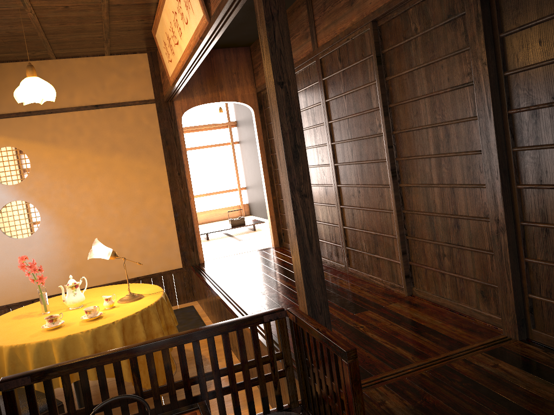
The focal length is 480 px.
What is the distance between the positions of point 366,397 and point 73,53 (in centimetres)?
472

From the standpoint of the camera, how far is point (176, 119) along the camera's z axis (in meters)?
5.77

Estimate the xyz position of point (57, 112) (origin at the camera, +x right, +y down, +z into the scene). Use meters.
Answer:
(-2.45, -0.91, 5.34)

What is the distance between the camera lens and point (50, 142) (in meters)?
5.33

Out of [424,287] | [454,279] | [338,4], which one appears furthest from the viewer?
[338,4]

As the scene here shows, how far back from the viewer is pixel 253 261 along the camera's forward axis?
5558 millimetres

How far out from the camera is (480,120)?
100 inches

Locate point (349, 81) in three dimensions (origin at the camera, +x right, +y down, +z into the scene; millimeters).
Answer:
(581, -900, 3858)

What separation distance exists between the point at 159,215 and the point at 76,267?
1.10 m

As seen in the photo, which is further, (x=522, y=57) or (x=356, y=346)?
(x=356, y=346)

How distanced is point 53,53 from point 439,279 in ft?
14.6

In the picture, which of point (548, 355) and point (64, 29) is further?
point (64, 29)

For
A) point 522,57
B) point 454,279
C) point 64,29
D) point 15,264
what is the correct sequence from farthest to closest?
point 15,264 > point 64,29 > point 454,279 > point 522,57

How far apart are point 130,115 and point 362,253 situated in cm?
320

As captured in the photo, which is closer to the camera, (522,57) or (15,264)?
(522,57)

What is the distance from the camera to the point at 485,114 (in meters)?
2.50

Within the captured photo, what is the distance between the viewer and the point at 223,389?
2.00 m

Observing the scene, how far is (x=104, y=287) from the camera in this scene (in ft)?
13.7

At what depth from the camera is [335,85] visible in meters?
4.09

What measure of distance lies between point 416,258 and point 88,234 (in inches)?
148

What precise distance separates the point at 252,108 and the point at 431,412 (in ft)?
15.2

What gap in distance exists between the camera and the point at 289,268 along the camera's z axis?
4.97 meters

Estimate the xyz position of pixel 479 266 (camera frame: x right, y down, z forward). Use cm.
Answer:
(120, 43, 284)
